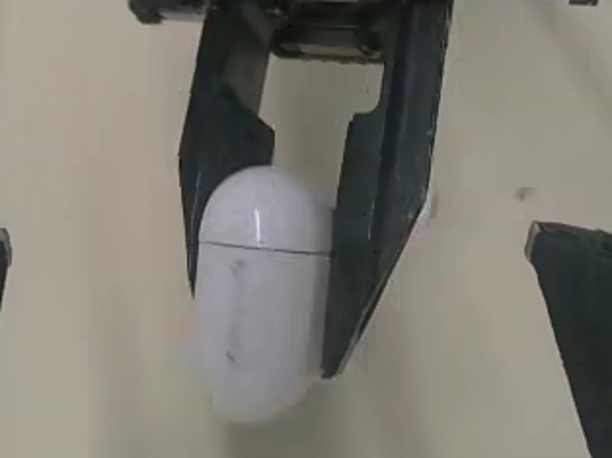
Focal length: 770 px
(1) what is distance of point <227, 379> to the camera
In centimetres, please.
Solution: 13.8cm
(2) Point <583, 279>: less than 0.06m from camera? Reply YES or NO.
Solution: NO
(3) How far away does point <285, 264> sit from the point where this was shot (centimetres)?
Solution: 13.7cm
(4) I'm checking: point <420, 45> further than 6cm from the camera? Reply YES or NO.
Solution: YES
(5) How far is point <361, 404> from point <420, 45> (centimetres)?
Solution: 13.2cm
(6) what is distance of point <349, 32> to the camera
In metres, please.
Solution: 0.169m
